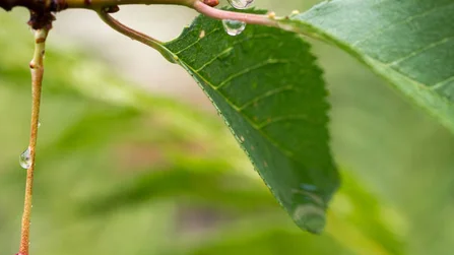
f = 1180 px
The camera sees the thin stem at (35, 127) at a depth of 7.6 inches.
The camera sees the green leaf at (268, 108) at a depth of 8.6 inches.
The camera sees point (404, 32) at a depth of 7.8 inches.
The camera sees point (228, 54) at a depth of 8.3 inches.
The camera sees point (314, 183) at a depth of 9.0 inches.
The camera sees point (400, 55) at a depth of 7.7 inches.
